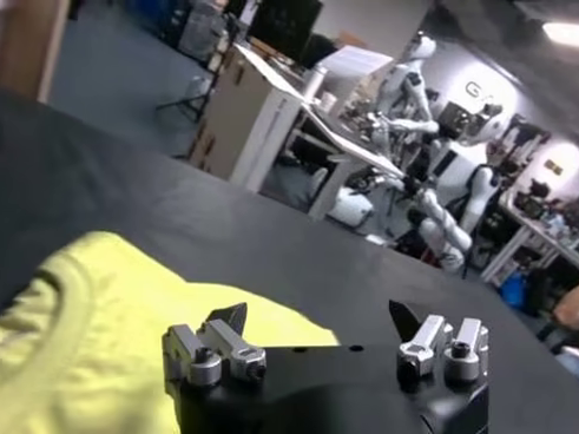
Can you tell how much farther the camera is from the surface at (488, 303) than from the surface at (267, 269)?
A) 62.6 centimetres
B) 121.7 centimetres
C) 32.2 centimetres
C
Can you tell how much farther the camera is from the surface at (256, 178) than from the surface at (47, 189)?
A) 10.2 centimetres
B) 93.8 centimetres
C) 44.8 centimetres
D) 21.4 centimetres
B
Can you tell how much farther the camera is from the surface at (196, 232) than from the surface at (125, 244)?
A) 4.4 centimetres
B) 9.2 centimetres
B
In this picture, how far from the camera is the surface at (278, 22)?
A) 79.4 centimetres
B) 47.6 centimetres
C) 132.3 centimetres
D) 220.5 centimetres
D
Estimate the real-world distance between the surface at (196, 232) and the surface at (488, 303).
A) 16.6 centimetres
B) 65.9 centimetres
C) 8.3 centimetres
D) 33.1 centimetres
B
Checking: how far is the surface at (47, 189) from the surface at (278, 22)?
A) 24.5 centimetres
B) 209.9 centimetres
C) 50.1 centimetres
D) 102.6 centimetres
B
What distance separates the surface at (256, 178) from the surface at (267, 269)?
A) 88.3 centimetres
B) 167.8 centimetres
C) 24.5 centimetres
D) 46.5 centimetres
A
